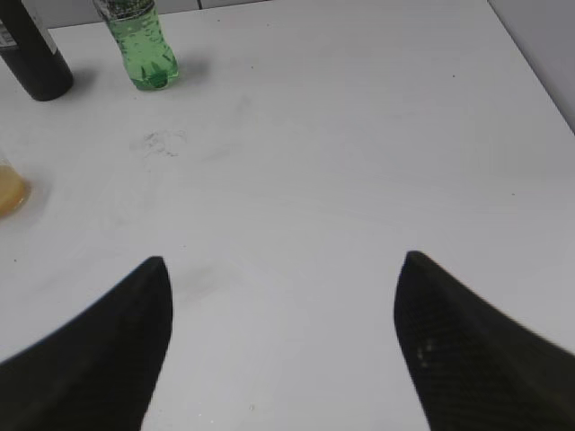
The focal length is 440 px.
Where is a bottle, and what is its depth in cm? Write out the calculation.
Location: (29, 49)
Endpoints: (6, 62), (49, 36)
Size in the image = sqrt((49 - 6)^2 + (62 - 36)^2) = 50 px
Actual size: about 5.6 cm
Distance from the camera = focal length * actual size / size in the image = 440 * 5.6 / 50 = 49.3 cm
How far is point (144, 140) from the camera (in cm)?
49.0
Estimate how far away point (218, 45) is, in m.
0.59
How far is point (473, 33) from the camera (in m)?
0.55
